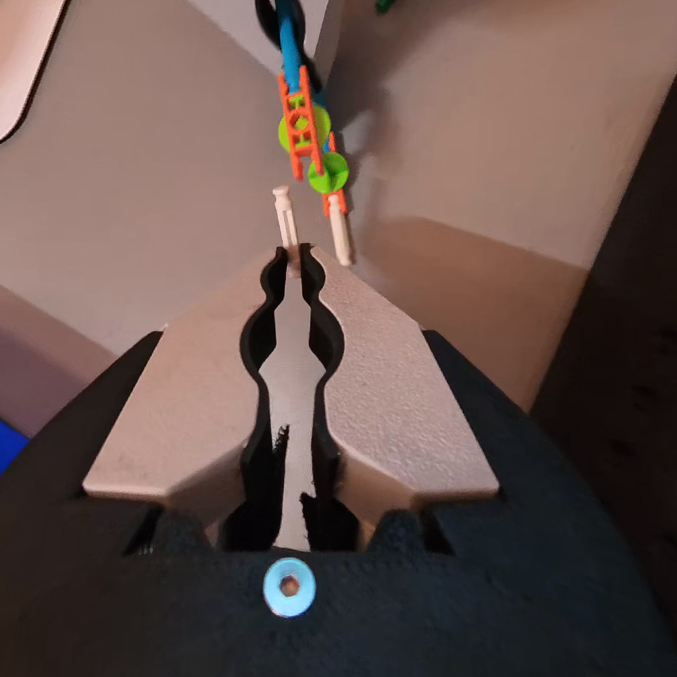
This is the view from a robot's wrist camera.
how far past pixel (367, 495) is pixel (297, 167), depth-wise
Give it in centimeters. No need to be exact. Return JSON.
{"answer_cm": 6}
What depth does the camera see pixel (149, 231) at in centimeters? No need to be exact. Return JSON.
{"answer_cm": 21}
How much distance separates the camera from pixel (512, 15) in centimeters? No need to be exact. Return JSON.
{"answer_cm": 18}
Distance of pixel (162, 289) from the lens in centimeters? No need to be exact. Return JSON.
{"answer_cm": 21}
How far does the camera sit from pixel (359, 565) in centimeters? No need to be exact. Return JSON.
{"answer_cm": 5}
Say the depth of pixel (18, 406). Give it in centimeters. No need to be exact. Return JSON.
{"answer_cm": 22}
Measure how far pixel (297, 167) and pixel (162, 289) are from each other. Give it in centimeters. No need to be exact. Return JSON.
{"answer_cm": 11}
